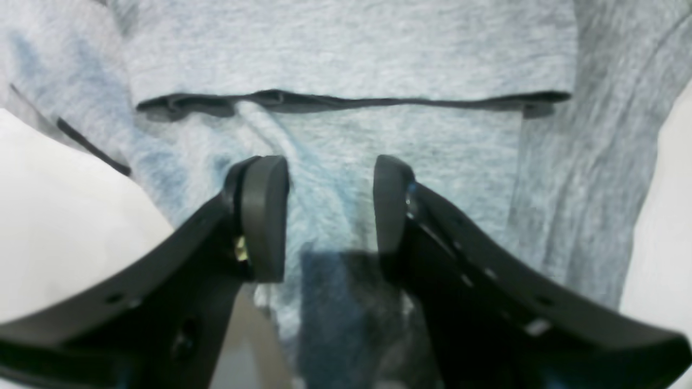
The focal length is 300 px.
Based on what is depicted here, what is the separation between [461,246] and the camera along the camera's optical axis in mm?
66

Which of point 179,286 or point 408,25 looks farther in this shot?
point 408,25

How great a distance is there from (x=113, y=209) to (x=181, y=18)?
92 millimetres

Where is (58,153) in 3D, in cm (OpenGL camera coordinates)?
(-13.9, 2.0, -14.1)

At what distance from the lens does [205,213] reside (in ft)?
0.273

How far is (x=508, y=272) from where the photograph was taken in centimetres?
5.9

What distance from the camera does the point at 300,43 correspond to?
4.63 inches

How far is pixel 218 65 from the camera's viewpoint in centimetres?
11.7

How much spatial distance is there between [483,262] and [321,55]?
0.097 meters

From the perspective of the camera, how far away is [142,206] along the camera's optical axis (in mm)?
137

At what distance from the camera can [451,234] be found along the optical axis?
0.070 m

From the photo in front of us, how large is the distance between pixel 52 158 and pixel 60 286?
0.203ft

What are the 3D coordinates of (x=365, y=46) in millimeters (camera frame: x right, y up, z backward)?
(7, 59, -117)

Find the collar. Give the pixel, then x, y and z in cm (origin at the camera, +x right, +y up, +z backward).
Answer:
(351, 65), at (0.2, 5.1, -11.7)

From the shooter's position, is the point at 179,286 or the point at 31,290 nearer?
the point at 179,286

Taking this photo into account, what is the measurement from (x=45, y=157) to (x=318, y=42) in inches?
5.65

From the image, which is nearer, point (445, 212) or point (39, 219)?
point (445, 212)

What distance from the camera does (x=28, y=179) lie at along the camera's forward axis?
142 millimetres
